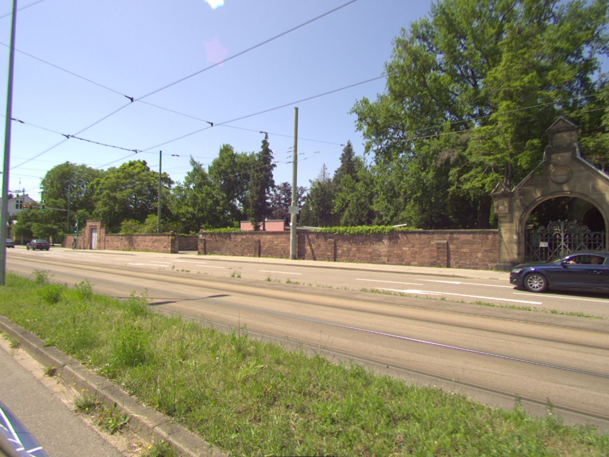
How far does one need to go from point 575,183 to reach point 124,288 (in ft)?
59.0

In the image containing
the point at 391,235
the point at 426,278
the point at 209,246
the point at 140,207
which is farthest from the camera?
the point at 140,207

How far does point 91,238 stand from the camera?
5178cm

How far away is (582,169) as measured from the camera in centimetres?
1592

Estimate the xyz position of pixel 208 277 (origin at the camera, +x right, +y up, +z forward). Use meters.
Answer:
(-3.99, -1.98, 15.85)

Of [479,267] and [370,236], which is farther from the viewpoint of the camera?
[370,236]

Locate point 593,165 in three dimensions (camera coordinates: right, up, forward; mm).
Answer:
(11842, 2500, 15550)

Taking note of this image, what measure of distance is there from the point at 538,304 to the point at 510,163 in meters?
11.0

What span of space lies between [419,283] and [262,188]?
1005 inches

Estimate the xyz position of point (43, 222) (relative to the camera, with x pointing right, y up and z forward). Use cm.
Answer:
(-4340, 97, 6332)

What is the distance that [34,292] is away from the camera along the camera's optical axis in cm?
886

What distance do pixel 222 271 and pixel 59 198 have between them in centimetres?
5347

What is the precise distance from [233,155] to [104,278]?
49213 mm

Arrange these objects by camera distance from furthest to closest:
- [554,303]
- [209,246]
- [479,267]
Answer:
[209,246], [479,267], [554,303]

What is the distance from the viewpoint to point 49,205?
59748 millimetres

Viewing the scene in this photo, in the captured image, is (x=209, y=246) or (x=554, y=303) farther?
(x=209, y=246)

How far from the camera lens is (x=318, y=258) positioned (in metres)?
25.3

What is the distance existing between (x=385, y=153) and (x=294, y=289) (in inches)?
793

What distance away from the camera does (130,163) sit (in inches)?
2520

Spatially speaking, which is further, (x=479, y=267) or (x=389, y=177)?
(x=389, y=177)

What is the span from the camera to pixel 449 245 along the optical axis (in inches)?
770

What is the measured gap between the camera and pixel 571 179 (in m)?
16.1

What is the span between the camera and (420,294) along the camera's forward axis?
1140 cm
